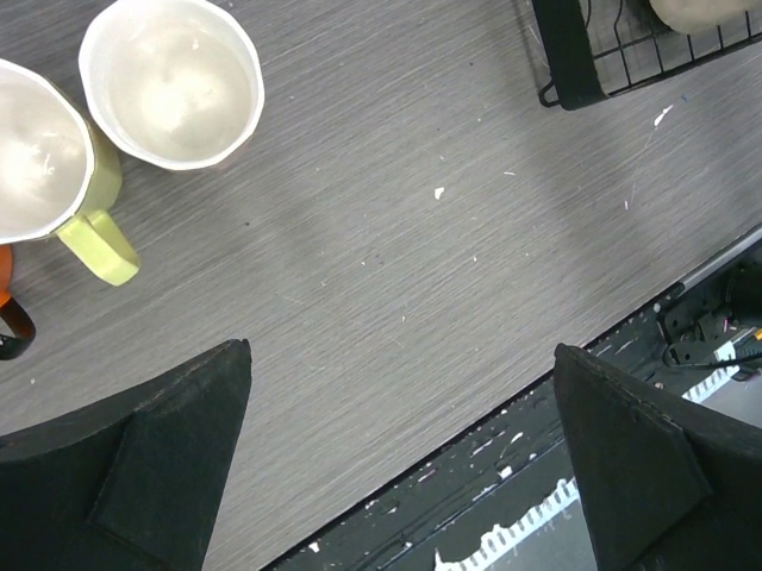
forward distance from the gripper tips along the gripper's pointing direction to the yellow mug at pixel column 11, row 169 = 0.113 m.
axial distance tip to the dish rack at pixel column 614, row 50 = 0.337 m.
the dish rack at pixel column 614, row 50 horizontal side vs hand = Right.
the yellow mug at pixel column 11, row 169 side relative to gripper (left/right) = Left.
